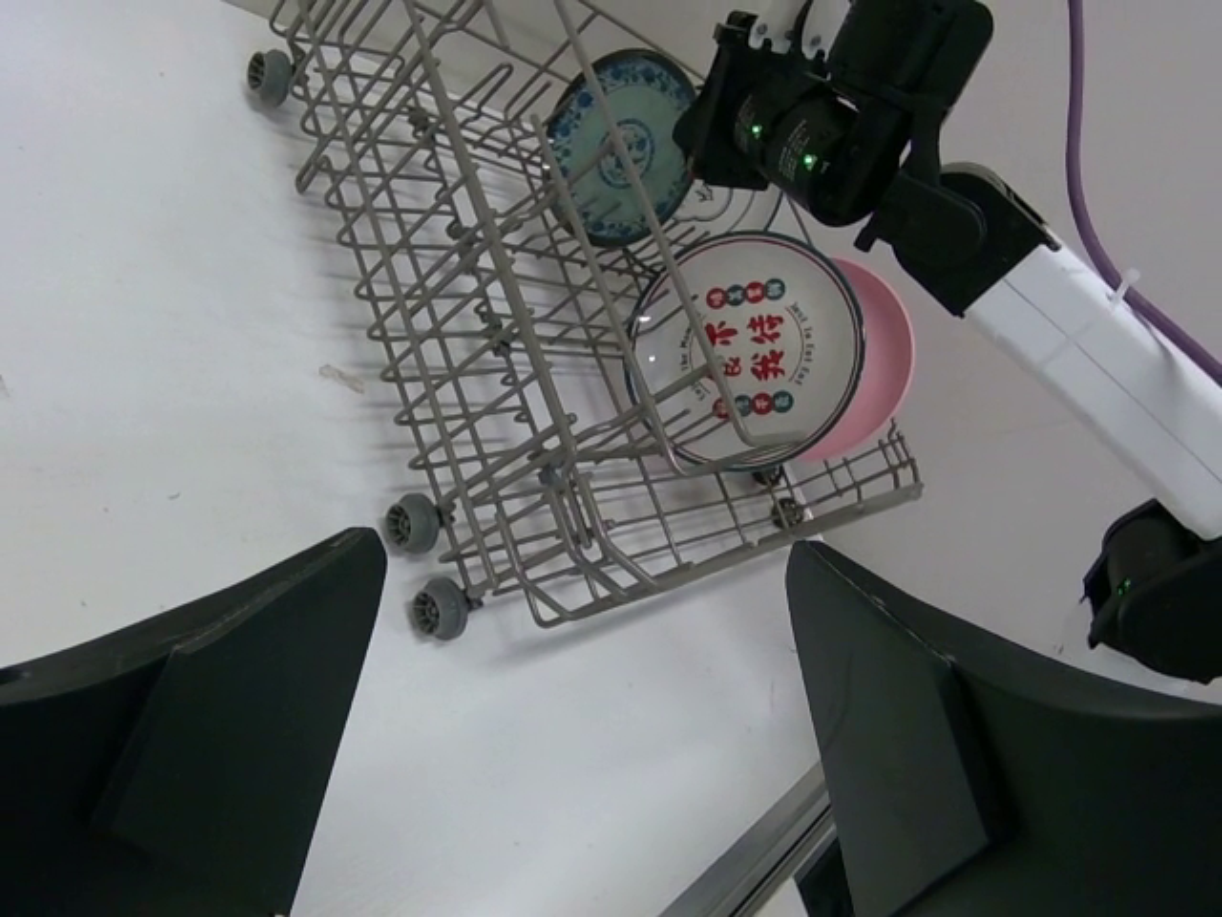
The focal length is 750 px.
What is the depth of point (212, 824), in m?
0.089
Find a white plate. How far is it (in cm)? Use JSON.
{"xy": [778, 310], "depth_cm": 61.8}
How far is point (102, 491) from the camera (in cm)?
34.5
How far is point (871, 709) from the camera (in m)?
0.102
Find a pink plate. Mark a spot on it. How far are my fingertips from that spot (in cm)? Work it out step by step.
Where the fingertips would meet: at (580, 549), depth ≈ 14.9 cm
Pink plate: at (884, 316), depth ≈ 68.8 cm
Ahead = object depth - fingertip depth = 68.8 - 14.9 = 53.9 cm
Right of the fingertips ≈ 25.8 cm
Down from the fingertips ≈ -15.4 cm
Straight-line distance = √(ahead² + right² + down²) = √(53.9² + 25.8² + (-15.4)²) = 61.7 cm
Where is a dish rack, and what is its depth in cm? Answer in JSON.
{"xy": [503, 371], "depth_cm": 54.3}
